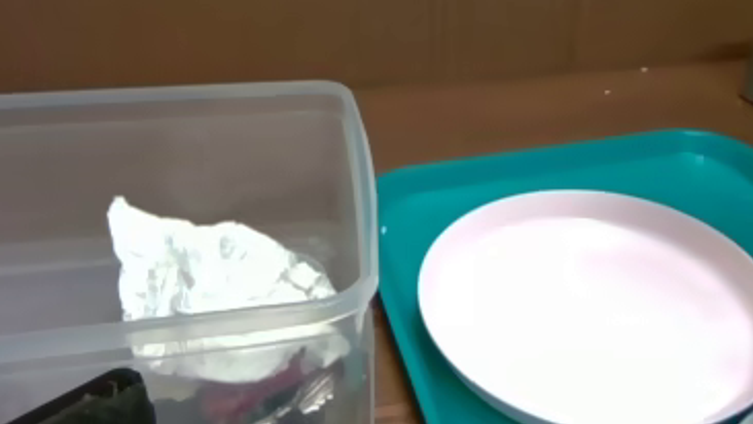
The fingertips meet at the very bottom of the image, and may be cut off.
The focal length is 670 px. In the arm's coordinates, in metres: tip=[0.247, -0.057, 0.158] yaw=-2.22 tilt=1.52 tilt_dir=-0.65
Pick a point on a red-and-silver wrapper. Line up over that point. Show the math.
Red-and-silver wrapper: at (260, 396)
Where the gripper would land: below the image
Offset right in the image ≈ -0.066 m
Offset up in the image ≈ 0.090 m
Image right, in the arm's axes = (cos(yaw), sin(yaw)) = (cos(-2.22), sin(-2.22)) = (-0.605, -0.797)
Image up, in the arm's axes = (-sin(yaw), cos(yaw)) = (0.797, -0.605)
Move = offset right × image right + offset up × image up = -0.066 × (-0.605, -0.797) + 0.090 × (0.797, -0.605) = (0.112, -0.002) m
Goal = tip + move = (0.247, -0.057) + (0.112, -0.002) = (0.359, -0.059) m
Length of the move = √(0.112² + (-0.002)²) = 0.112 m
Lined up to begin with (within 0.02 m)? 0.112 ≥ 0.02, so no
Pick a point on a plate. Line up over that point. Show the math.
Plate: at (607, 311)
Where the gripper would land: below the image
Offset right in the image ≈ 0.079 m
Offset up in the image ≈ 0.210 m
Image right, in the arm's axes = (cos(yaw), sin(yaw)) = (cos(-2.22), sin(-2.22)) = (-0.605, -0.797)
Image up, in the arm's axes = (-sin(yaw), cos(yaw)) = (0.797, -0.605)
Move = offset right × image right + offset up × image up = 0.079 × (-0.605, -0.797) + 0.210 × (0.797, -0.605) = (0.120, -0.190) m
Goal = tip + move = (0.247, -0.057) + (0.120, -0.190) = (0.367, -0.247) m
Length of the move = √(0.120² + (-0.190)²) = 0.225 m
Lined up to begin with (within 0.02 m)? 0.225 ≥ 0.02, so no
